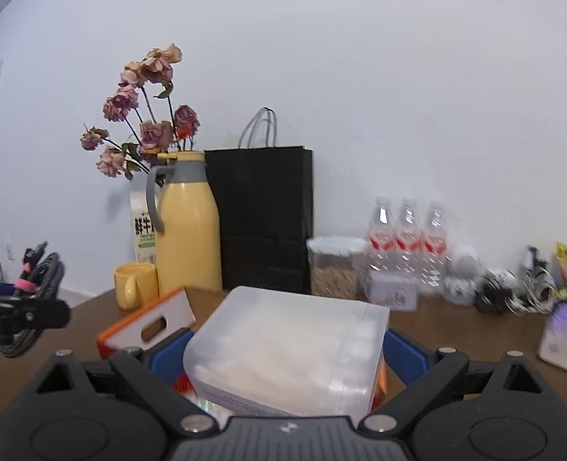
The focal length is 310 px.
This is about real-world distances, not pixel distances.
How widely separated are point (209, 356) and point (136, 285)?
0.524 meters

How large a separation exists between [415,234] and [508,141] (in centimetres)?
35.0

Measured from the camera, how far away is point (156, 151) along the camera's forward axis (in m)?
0.628

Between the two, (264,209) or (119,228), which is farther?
(119,228)

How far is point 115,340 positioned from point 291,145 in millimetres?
583

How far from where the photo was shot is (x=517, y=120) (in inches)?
22.81

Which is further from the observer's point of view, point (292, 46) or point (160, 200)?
point (292, 46)

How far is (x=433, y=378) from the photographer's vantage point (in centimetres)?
6.8

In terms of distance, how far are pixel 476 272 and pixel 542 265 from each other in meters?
0.191

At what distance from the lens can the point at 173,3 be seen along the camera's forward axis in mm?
771

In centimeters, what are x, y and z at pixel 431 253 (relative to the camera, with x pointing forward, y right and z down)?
(63.8, 32.8, 4.7)

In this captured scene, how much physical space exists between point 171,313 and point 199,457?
0.464m

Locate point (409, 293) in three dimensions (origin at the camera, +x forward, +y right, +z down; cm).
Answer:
(59.0, 25.6, 12.6)

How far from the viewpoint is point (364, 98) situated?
0.683 m

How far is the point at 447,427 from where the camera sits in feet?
0.154

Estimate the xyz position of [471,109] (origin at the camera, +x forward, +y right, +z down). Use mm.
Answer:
(613, 448, -303)

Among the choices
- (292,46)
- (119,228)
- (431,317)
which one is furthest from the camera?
(119,228)

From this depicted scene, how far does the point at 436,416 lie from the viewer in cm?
5.1

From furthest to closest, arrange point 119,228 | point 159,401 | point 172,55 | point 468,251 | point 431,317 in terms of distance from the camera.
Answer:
point 119,228 → point 468,251 → point 431,317 → point 172,55 → point 159,401

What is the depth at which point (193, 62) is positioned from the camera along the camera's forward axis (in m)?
0.783

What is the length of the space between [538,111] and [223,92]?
833 millimetres

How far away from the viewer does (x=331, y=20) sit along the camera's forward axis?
668 millimetres
